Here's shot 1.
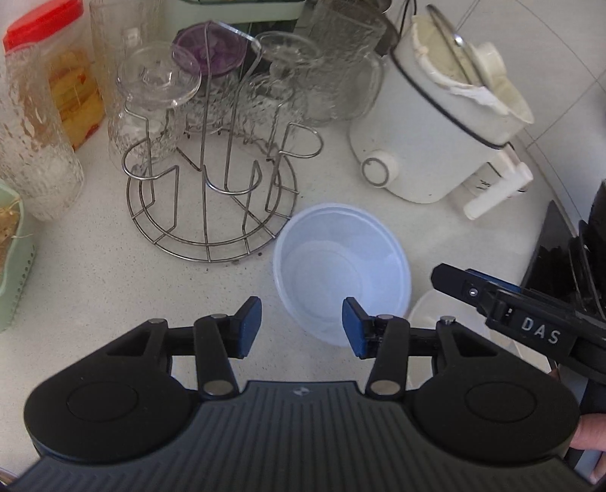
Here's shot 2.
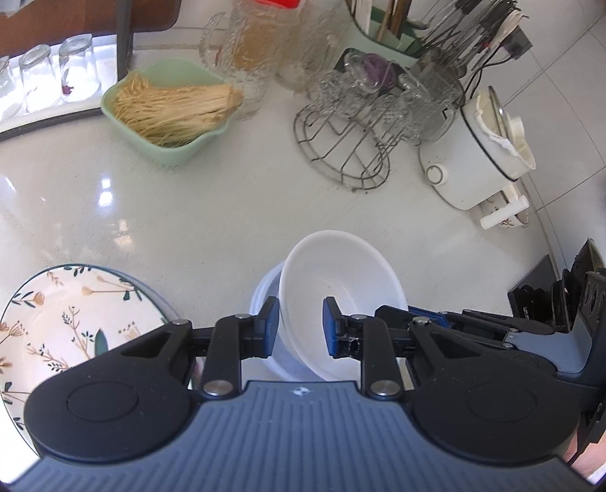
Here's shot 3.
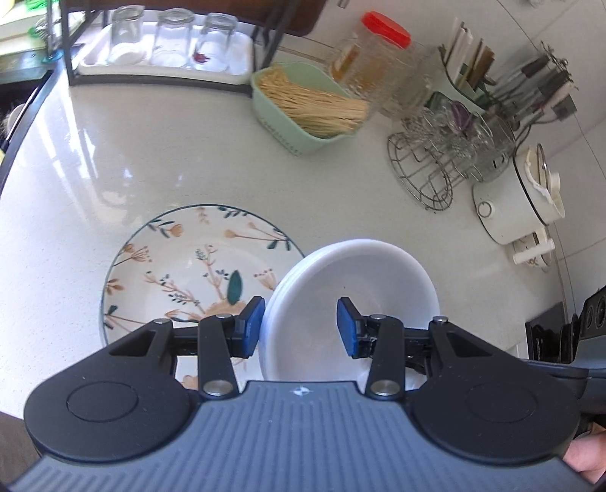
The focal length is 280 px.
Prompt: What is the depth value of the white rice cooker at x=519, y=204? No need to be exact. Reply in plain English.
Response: The distance from the camera to the white rice cooker at x=519, y=204 is 45 cm.

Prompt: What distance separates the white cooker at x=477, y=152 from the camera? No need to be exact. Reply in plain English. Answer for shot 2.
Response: Along the camera's viewing axis, the white cooker at x=477, y=152 is 38 cm out.

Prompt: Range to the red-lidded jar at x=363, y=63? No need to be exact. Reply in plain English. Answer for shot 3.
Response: Judging by eye, the red-lidded jar at x=363, y=63 is 36 cm from the camera.

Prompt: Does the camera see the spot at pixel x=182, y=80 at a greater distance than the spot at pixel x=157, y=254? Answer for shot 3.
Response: yes

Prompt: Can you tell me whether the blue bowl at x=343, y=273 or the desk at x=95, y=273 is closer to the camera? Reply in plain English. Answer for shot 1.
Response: Out of the blue bowl at x=343, y=273 and the desk at x=95, y=273, closest to the camera is the desk.

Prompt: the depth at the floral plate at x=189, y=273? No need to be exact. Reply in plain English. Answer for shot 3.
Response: Judging by eye, the floral plate at x=189, y=273 is 23 cm from the camera.

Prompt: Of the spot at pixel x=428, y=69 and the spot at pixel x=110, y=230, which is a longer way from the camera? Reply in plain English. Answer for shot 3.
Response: Between the spot at pixel x=428, y=69 and the spot at pixel x=110, y=230, the object deeper in the scene is the spot at pixel x=428, y=69.

